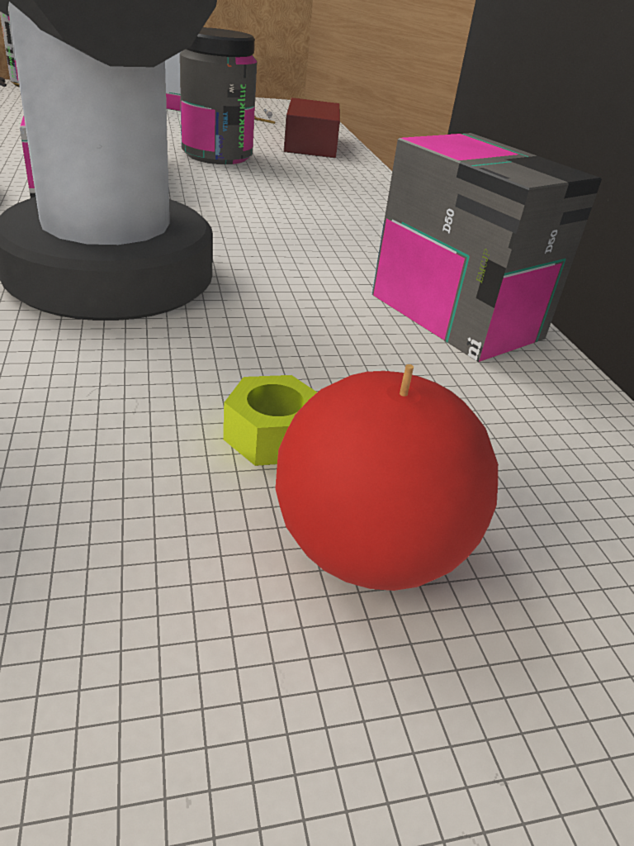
measured distance the block at (312, 127) to the box at (480, 240): 40.6cm
camera range to the box at (480, 240): 34.2cm
real distance the jar at (218, 97) to the nut at (258, 428): 44.7cm
measured depth of the surface at (589, 241): 70.6cm
